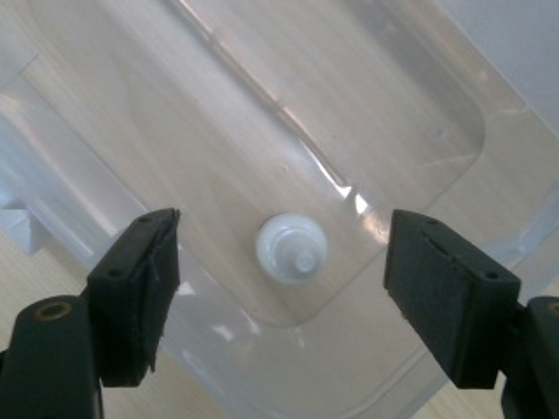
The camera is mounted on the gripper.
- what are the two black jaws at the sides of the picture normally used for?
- gripping and picking things up
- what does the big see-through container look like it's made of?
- it looks like it's made of clear plastic.
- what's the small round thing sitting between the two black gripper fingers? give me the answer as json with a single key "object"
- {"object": "small whitish translucent round piece with a raised knob, like a cap"}
- Is the distance from the camera to the spot at (231, 28) smaller than the distance from the camera to the spot at (455, 299)?
- No
- What's the distance from my viewpoint to the box floor at pixel (166, 114)?
- About 0.210 m from the camera.
